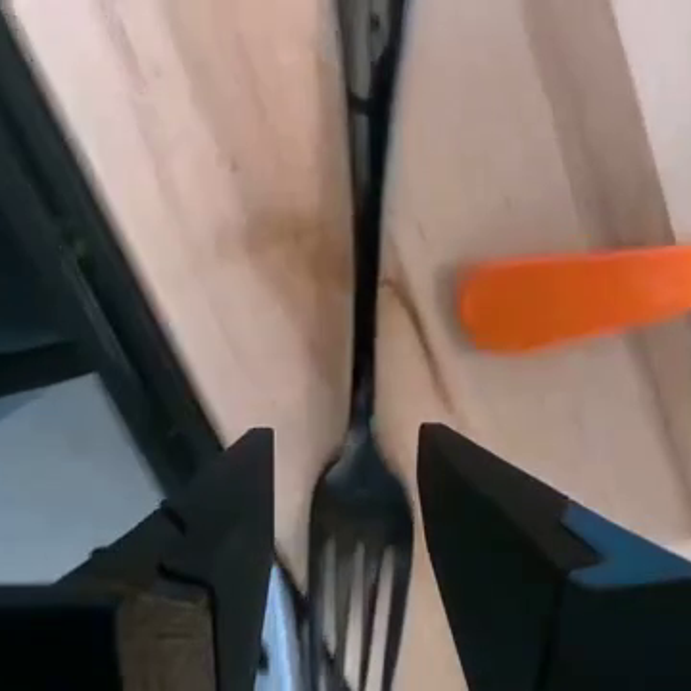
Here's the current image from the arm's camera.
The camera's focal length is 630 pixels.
Q: Would the orange handle at (538, 300) be in the half of this photo touching the neighbouring image if the neighbour went on the right?
A: yes
Q: To back away from the orange handle at (538, 300), should the gripper move toward the right or left side of the image?
A: left
